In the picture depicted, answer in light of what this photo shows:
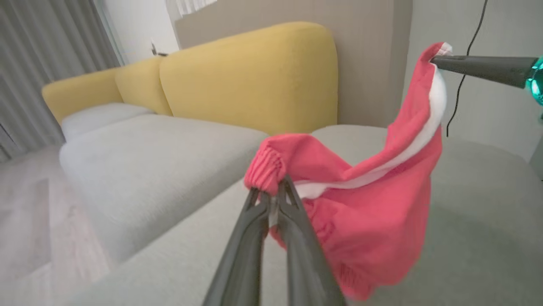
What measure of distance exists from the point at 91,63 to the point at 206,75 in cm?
270.3

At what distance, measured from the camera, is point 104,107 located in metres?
1.916

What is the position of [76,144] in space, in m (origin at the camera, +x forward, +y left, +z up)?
(0.980, 0.955, 0.090)

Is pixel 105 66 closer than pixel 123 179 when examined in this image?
No

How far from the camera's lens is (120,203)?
1.621 ft

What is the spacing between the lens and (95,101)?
206.7 cm

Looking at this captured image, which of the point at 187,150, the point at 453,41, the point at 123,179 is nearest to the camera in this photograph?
the point at 123,179

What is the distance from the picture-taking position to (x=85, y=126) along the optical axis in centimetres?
134.5

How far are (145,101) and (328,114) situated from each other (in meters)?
1.545

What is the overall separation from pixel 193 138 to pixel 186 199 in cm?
30.7

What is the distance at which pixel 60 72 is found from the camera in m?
2.373

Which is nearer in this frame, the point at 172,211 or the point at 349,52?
the point at 172,211

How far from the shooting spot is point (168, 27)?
1.549 m

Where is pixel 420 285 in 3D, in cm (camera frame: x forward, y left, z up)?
(20.8, -15.5, -12.8)

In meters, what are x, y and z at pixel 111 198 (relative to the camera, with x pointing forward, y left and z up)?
(0.520, 0.410, -0.093)

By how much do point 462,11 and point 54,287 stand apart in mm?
1804

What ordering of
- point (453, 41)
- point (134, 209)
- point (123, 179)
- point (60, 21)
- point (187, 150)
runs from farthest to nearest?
point (60, 21) > point (453, 41) > point (187, 150) > point (123, 179) > point (134, 209)

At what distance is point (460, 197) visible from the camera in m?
0.307

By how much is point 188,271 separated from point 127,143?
2.409 ft

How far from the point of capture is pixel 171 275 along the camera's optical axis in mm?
266

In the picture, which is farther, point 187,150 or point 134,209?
point 187,150

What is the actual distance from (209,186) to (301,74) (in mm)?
459

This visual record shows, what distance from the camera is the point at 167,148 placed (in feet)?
2.265
